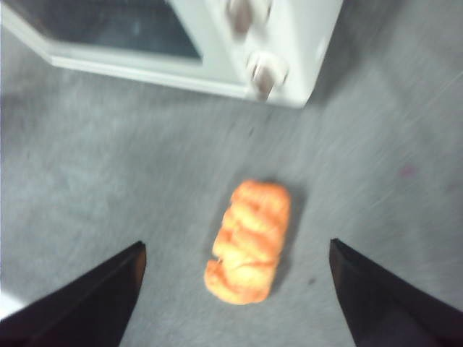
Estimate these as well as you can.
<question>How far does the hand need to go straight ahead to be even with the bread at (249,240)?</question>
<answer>135 millimetres</answer>
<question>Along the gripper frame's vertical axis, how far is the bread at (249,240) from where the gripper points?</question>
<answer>83 millimetres down</answer>
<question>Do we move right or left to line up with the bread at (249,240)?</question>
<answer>Right</answer>
